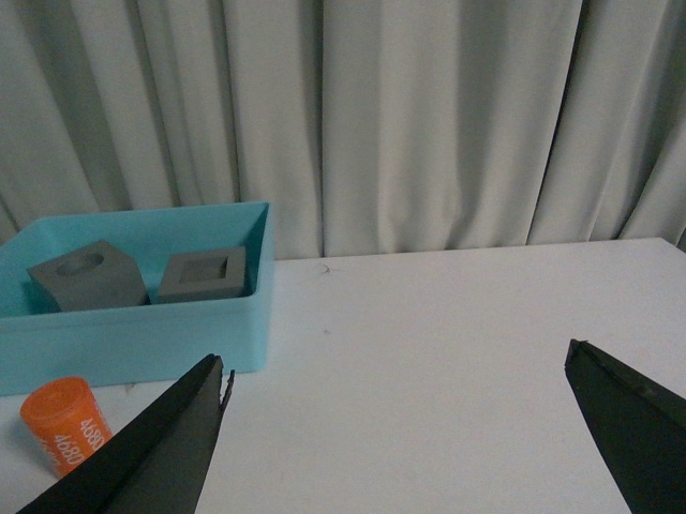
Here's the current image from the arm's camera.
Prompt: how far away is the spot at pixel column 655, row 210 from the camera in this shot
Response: Somewhere near 0.638 meters.

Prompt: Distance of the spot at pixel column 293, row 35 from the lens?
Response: Looks like 0.495 meters.

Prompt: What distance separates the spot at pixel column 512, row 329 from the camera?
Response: About 0.505 meters.

